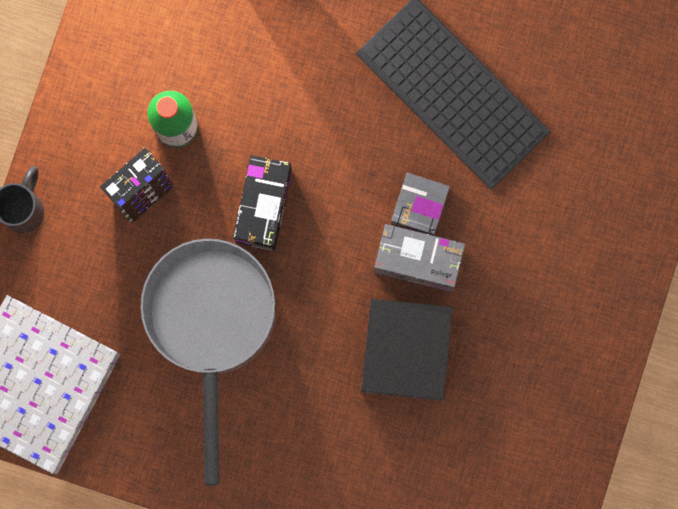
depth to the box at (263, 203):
3.07 metres.
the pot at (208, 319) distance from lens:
3.12 metres.
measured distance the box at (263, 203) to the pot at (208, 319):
0.20 metres.
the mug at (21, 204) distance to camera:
3.14 metres.
